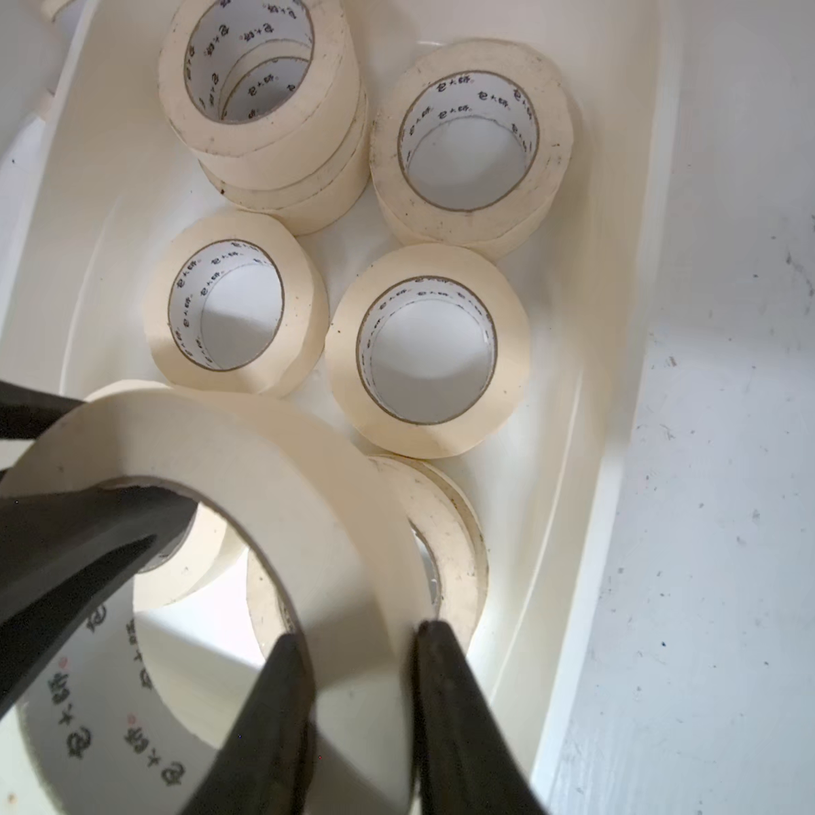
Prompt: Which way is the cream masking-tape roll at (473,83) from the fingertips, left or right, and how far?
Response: 6.8 cm to the right.

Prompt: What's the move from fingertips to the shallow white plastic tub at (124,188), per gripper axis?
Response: 16.2 cm to the left; 7.0 cm up; 27.9 cm forward.

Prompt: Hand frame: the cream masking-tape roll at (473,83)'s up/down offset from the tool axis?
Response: 12.5 cm up.

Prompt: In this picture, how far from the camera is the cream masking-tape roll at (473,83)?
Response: Approximately 27.5 cm.

